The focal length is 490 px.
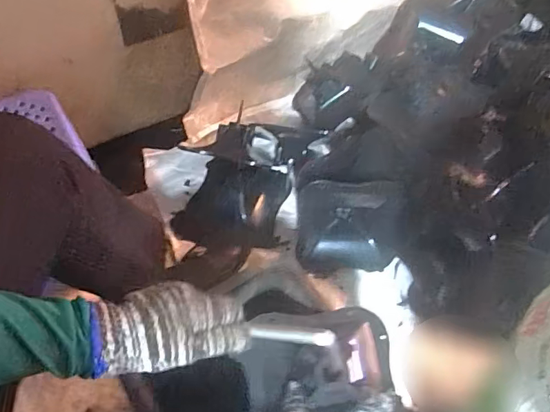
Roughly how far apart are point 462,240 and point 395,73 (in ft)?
1.244

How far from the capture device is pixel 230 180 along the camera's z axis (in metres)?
1.070

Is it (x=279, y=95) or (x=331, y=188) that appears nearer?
(x=331, y=188)

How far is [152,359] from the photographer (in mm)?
444

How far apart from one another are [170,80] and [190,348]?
62.2cm

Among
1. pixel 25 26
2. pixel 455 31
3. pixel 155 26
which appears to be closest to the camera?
pixel 25 26

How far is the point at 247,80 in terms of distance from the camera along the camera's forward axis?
105.9 centimetres

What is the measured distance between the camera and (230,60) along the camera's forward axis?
95.8cm

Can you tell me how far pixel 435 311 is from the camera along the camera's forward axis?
0.859 m

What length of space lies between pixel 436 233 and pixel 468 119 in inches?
8.28

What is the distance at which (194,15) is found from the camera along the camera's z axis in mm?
847

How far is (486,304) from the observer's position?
81.8 centimetres

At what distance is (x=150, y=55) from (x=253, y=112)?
0.285 metres

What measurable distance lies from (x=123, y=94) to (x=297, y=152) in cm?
35.2

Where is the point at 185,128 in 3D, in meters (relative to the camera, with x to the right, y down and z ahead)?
(-0.186, -0.162, 1.016)

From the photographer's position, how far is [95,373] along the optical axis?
16.76 inches

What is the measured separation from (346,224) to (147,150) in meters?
0.429

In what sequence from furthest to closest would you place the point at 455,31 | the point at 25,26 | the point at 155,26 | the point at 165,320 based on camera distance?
1. the point at 455,31
2. the point at 155,26
3. the point at 25,26
4. the point at 165,320

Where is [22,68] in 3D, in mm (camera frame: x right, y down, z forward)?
(-419, -229, 810)

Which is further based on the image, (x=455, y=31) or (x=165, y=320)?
(x=455, y=31)

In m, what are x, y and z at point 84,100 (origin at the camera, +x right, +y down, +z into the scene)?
(-0.350, -0.194, 0.897)

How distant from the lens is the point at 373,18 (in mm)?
1083
